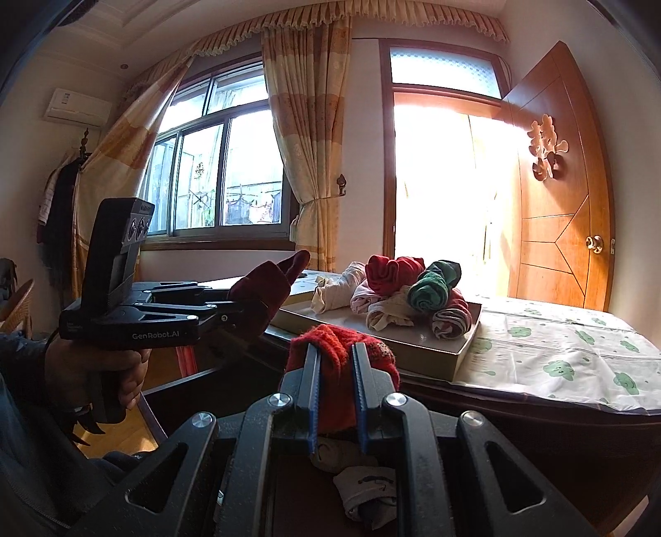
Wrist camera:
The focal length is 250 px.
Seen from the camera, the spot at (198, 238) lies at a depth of 68.8 in.
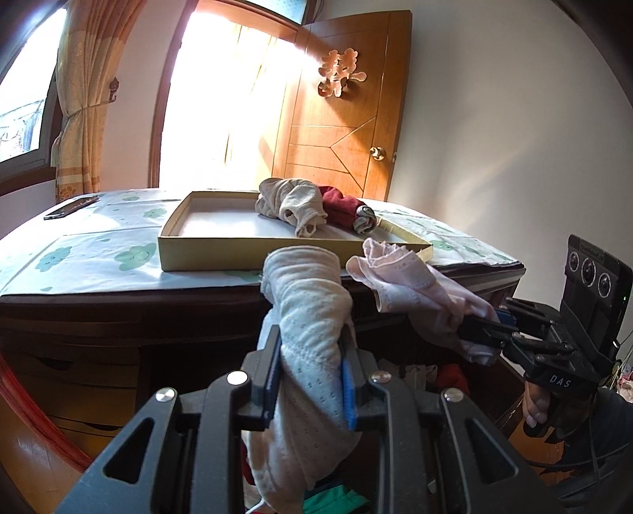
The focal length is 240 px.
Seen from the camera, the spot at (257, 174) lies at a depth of 60.8 in.
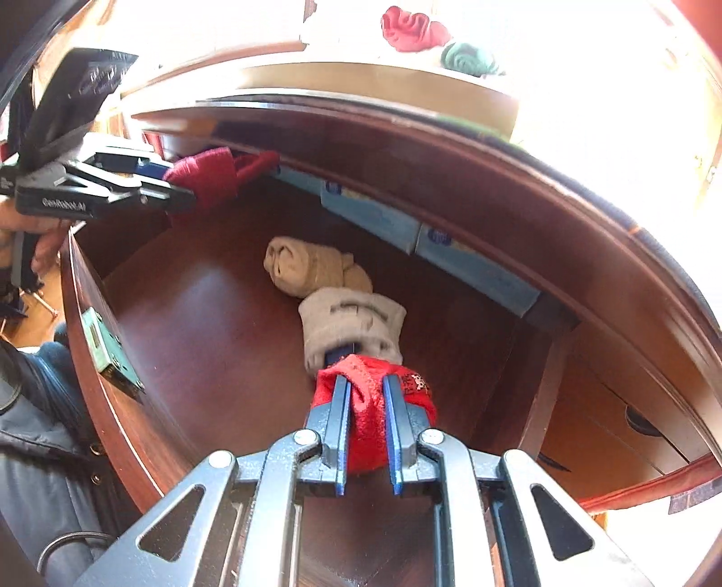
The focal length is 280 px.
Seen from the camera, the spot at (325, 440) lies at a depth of 3.0 in.
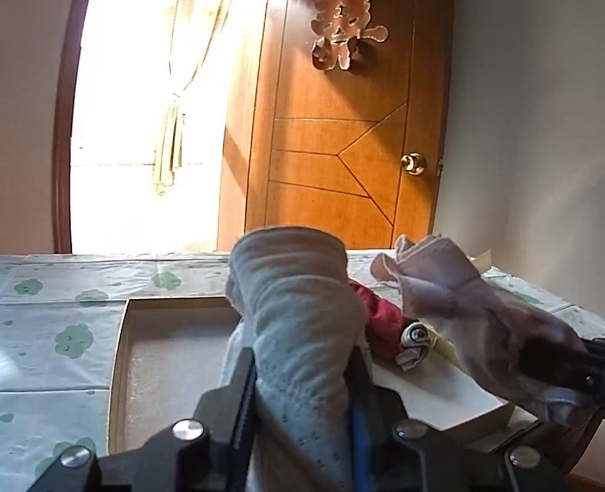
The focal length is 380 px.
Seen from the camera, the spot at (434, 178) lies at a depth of 39.9 in.
